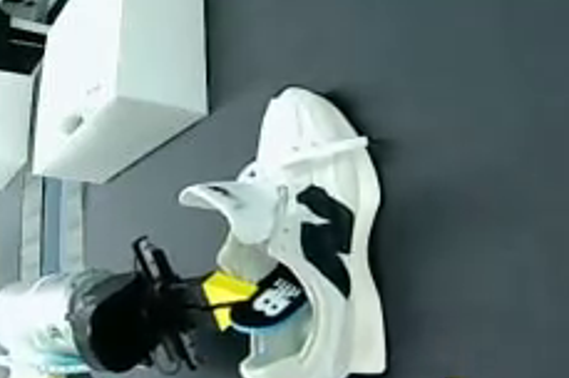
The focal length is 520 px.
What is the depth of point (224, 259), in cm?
45.4
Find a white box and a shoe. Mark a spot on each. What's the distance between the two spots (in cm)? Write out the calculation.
White box: at (125, 48), depth ≈ 63.3 cm
Shoe: at (301, 205), depth ≈ 43.1 cm
Gap across the image ≈ 28.4 cm
Depth gap = 63.3 - 43.1 = 20.2 cm
Total distance = √(gap across the image² + depth gap²) = √(28.4² + 20.2²) = 34.9 cm
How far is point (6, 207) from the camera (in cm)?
175.9
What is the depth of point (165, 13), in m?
0.69
